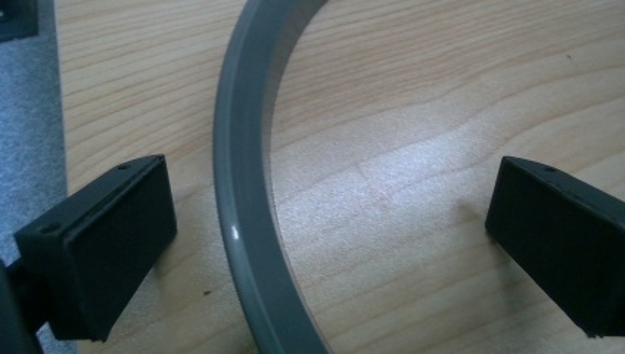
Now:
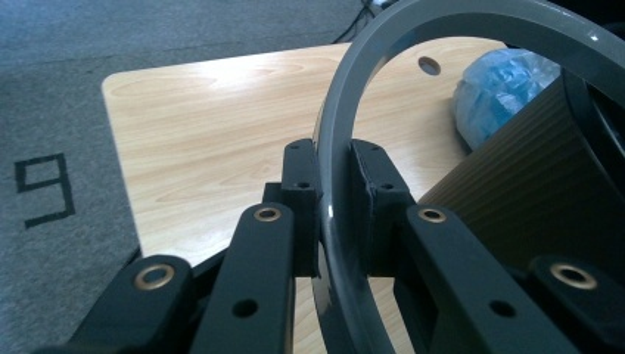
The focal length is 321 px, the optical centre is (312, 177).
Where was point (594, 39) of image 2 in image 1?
out of view
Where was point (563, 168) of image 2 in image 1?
out of view
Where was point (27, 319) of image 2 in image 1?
hidden
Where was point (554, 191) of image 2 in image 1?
out of view
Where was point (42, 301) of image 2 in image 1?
hidden
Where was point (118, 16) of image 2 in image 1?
out of view
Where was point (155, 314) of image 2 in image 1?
on the gripper
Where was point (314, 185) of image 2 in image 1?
moved
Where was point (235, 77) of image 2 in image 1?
out of view
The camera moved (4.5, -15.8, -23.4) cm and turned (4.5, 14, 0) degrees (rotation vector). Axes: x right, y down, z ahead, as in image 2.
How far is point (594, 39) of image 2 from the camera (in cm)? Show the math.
Match in image 1: out of view, so can't triangulate
Estimated depth ≈ 15.1 cm
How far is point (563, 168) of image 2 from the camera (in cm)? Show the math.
Match in image 1: out of view, so can't triangulate
Estimated depth ≈ 22.6 cm
